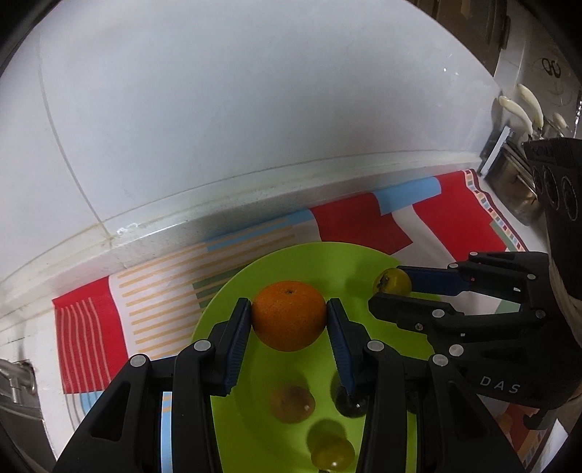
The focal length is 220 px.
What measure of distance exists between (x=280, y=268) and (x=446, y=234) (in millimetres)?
230

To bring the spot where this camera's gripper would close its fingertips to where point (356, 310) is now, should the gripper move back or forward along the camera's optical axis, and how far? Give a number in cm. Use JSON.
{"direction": "forward", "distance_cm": 4.0}

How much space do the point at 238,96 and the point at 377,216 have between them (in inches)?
7.45

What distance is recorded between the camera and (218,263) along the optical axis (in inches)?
7.12

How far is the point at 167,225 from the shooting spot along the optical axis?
0.532 feet

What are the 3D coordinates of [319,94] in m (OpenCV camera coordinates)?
(0.025, -0.119, 0.143)

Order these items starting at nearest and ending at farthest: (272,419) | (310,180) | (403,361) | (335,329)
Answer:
(403,361) → (335,329) → (272,419) → (310,180)

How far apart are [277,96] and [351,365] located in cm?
16.4

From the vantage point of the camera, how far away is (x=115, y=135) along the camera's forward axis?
0.317 feet

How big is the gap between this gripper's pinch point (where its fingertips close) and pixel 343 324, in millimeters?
46

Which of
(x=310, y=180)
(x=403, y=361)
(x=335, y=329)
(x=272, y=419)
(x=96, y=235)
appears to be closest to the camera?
(x=403, y=361)

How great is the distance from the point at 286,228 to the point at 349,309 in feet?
0.296

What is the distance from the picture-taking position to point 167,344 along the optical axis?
5.66 inches

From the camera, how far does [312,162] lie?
0.199 m

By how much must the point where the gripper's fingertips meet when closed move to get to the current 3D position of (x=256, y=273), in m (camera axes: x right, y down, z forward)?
(-0.024, -0.015, 0.039)

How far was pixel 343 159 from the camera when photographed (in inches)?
8.36

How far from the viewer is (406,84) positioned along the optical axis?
0.159 metres

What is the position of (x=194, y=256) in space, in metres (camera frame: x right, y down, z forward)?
(-0.079, 0.008, 0.178)

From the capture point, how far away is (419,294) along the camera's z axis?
146mm

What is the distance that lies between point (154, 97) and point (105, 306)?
0.559ft

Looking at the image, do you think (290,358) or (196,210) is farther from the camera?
(196,210)

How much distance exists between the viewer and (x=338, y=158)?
0.209 meters

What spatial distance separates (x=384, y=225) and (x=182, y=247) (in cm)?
21.0

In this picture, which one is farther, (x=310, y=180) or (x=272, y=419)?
(x=310, y=180)

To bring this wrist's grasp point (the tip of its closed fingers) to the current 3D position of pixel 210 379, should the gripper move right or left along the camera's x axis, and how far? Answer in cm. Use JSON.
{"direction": "left", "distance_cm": 2.6}

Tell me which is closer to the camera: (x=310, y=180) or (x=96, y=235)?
(x=96, y=235)

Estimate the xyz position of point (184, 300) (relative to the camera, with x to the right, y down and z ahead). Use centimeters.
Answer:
(-8.4, 4.4, 16.4)
